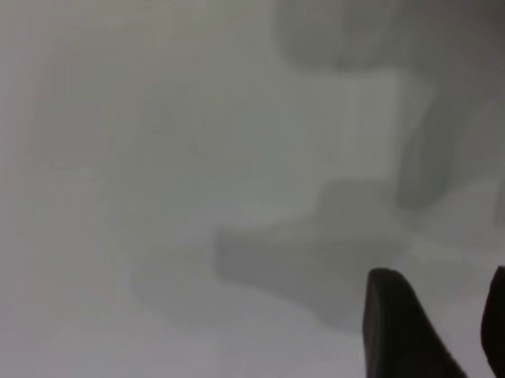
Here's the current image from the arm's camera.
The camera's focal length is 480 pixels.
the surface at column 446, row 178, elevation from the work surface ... 0 mm.
